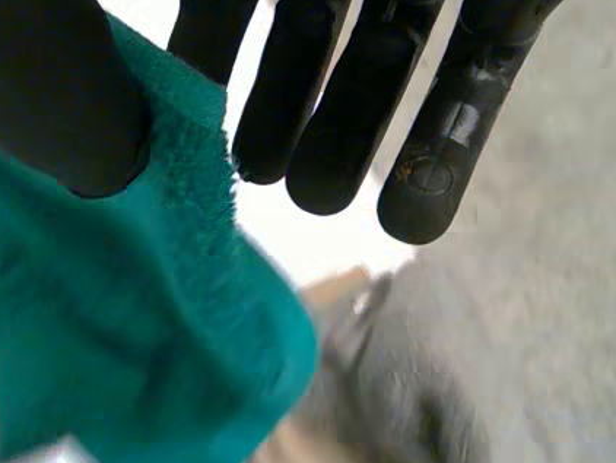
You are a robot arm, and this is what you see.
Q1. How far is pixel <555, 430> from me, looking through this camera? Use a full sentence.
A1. The camera is separated from pixel <555, 430> by 0.684 m.

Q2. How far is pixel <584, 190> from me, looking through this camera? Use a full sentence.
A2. The camera is separated from pixel <584, 190> by 0.619 m.

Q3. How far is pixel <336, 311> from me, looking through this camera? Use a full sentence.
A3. The camera is separated from pixel <336, 311> by 0.368 m.

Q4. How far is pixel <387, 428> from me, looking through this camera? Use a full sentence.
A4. The camera is separated from pixel <387, 428> by 0.263 m.

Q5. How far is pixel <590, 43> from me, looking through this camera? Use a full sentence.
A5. The camera is separated from pixel <590, 43> by 0.588 m.

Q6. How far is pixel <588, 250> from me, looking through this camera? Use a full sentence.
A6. The camera is separated from pixel <588, 250> by 0.630 m.

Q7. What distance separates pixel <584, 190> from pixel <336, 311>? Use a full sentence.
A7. The segment joining pixel <584, 190> and pixel <336, 311> has a length of 0.375 m.

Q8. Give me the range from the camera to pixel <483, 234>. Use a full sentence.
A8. Relative to the camera, pixel <483, 234> sits at a depth of 0.671 m.

